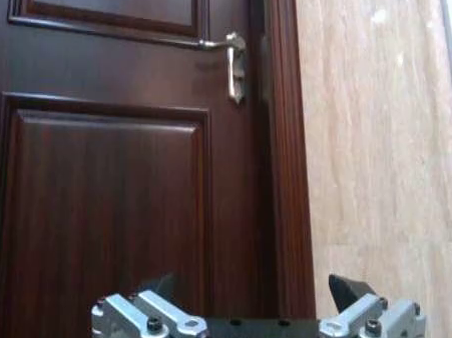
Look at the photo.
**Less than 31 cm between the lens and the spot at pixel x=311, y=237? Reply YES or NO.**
NO.

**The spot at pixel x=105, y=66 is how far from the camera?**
~73.2 cm.

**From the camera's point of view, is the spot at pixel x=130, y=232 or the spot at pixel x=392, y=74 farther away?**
The spot at pixel x=392, y=74.

